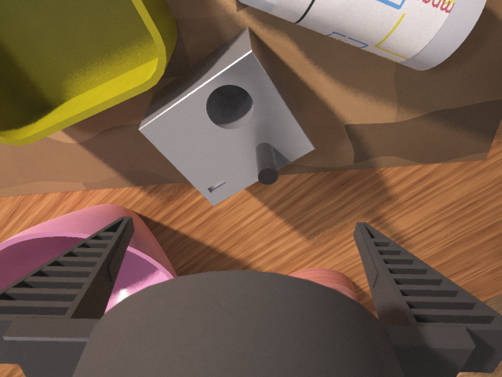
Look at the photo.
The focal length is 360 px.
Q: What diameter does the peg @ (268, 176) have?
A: About 11 millimetres
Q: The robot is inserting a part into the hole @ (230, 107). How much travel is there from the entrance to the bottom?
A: About 45 millimetres
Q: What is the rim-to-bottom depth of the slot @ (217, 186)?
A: About 3 millimetres
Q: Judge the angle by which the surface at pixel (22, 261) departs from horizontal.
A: About 62°
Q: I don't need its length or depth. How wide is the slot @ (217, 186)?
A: About 4 millimetres
